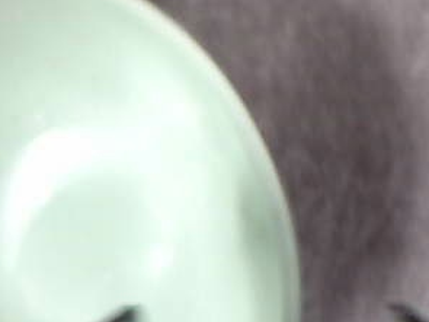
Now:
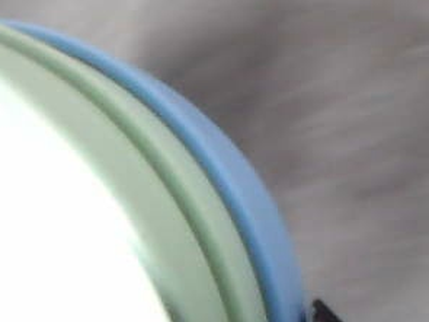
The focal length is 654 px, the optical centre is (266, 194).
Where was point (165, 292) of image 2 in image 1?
moved
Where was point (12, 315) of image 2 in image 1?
out of view
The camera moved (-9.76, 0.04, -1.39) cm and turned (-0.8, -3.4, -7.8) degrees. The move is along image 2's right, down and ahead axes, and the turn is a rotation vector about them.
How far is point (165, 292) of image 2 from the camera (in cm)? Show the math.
Match in image 1: it moved, so can't triangulate
Depth by eye ≈ 8.7 cm
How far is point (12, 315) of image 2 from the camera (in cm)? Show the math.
Match in image 1: out of view, so can't triangulate
Depth by eye ≈ 15.8 cm
